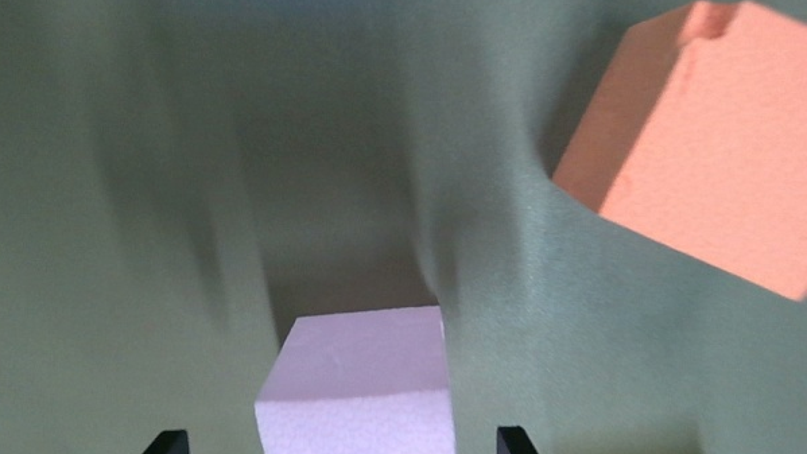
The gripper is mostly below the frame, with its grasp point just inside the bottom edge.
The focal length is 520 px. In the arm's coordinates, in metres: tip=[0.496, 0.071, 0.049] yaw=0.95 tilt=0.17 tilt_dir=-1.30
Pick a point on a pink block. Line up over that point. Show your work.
Pink block: pixel (364, 445)
Spot straight below the gripper: (344, 434)
Error right in the image: about 0.007 m
Error up in the image: about 0.005 m (measured in the arm's xy plane; from this camera angle, the point appears below the landing spot)
Image right, in the arm's axes = (cos(yaw), sin(yaw)) = (cos(0.95), sin(0.95)) = (0.582, 0.813)
Image up, in the arm's axes = (-sin(yaw), cos(yaw)) = (-0.813, 0.582)
Move = error right * image right + error up * image up = 0.007 * (0.582, 0.813) + 0.005 * (-0.813, 0.582) = (0.000, 0.009) m
Target = tip + move = (0.496, 0.071) + (0.000, 0.009) = (0.496, 0.080) m
Length of the move = sqrt(0.000^2 + 0.009^2) = 0.009 m
Already lined up (within 0.02 m)? 0.009 < 0.02, so yes
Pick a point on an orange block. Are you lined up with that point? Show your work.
Orange block: pixel (698, 169)
Spot straight below the gripper: (344, 434)
Error right in the image: about 0.093 m
Error up in the image: about 0.084 m
Image right, in the arm's axes = (cos(yaw), sin(yaw)) = (cos(0.95), sin(0.95)) = (0.582, 0.813)
Image up, in the arm's axes = (-sin(yaw), cos(yaw)) = (-0.813, 0.582)
Move = error right * image right + error up * image up = 0.093 * (0.582, 0.813) + 0.084 * (-0.813, 0.582) = (-0.014, 0.124) m
Target = tip + move = (0.496, 0.071) + (-0.014, 0.124) = (0.482, 0.195) m
Length of the move = sqrt((-0.014)^2 + 0.124^2) = 0.125 m
Lined up (within 0.02 m)? 0.125 >= 0.02, so no
